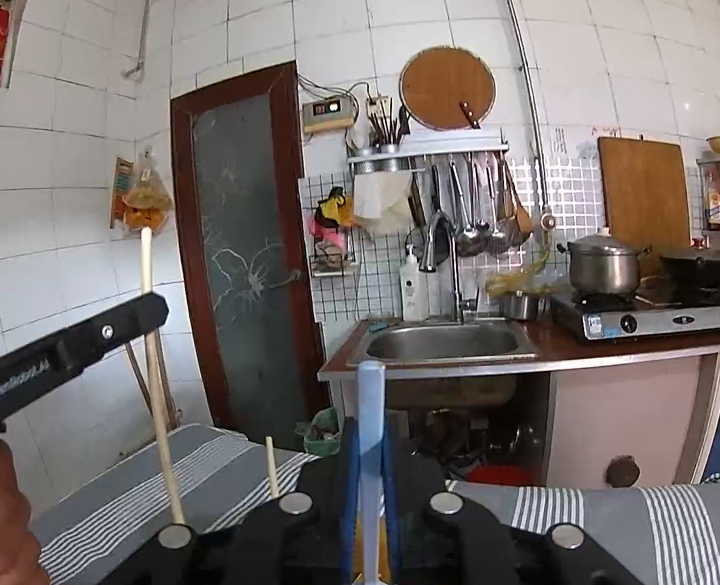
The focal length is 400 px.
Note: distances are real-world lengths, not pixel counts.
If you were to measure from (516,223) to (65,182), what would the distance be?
70.23 inches

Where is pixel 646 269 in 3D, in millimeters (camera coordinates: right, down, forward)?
(1081, -111, 1205)

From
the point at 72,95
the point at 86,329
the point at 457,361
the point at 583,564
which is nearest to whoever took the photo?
the point at 583,564

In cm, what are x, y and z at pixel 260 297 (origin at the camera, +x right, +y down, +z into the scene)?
(-43.2, 1.9, 167.8)

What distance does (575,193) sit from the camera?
52.43 inches

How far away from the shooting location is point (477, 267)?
1.410 m

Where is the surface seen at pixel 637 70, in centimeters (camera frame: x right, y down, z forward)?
(117.4, -98.9, 117.8)

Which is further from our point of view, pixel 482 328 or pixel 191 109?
pixel 191 109

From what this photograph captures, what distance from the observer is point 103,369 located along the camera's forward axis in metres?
1.414

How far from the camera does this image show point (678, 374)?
87.4 centimetres

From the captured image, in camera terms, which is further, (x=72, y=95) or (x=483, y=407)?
(x=72, y=95)

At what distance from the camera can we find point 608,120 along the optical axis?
1255 millimetres

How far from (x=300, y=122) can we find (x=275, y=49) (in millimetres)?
401

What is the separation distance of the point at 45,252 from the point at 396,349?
1.359 m

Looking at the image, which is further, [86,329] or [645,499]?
[645,499]

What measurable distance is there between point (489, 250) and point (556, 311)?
329 millimetres

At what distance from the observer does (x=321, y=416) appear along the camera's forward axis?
151.5cm

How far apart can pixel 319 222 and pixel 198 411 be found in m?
1.173

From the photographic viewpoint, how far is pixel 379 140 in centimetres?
139.8

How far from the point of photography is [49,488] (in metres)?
0.999

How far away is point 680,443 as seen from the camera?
35.83 inches

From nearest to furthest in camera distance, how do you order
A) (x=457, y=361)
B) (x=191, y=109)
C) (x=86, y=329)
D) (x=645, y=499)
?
(x=86, y=329)
(x=645, y=499)
(x=457, y=361)
(x=191, y=109)

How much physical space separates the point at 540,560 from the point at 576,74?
174.0cm
